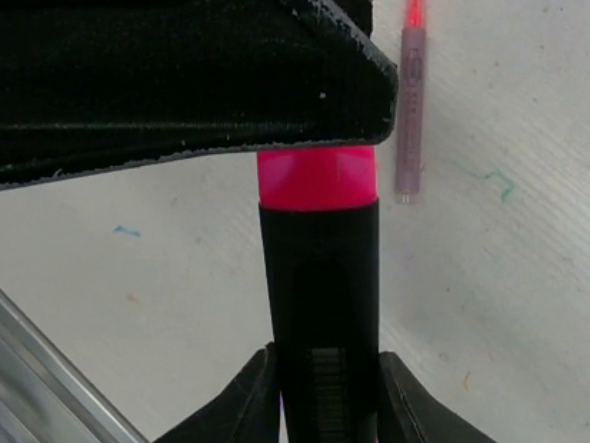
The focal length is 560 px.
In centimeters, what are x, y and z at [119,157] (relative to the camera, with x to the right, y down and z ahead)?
(-2.5, -0.9, 8.3)

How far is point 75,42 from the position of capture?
0.258 feet

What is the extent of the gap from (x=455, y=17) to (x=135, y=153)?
0.218 meters

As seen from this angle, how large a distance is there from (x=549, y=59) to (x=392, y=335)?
5.75 inches

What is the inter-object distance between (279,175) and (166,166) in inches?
7.75

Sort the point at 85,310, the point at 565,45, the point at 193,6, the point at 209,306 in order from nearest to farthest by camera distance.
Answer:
the point at 193,6 < the point at 565,45 < the point at 209,306 < the point at 85,310

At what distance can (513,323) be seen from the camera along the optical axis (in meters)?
0.253

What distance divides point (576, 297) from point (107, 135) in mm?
228

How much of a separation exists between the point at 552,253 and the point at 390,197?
79mm

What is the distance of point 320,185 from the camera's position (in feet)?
0.389

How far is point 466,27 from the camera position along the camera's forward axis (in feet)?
0.848

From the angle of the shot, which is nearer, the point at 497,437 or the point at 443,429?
the point at 443,429

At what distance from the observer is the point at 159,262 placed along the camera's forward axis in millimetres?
307

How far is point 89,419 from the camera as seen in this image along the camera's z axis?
12.56 inches

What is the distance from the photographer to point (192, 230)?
0.988 feet

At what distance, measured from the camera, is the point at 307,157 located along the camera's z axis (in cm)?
11.8

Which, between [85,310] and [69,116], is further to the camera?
[85,310]

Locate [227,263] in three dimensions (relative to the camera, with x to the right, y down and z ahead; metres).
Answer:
(-0.035, 0.022, 0.295)

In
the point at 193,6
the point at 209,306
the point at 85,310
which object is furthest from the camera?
the point at 85,310

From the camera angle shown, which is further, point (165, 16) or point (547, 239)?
point (547, 239)

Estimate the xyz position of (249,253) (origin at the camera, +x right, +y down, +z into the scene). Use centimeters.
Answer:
(-2.3, 1.7, 29.2)

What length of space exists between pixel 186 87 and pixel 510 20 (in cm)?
21.7

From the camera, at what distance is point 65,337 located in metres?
0.326
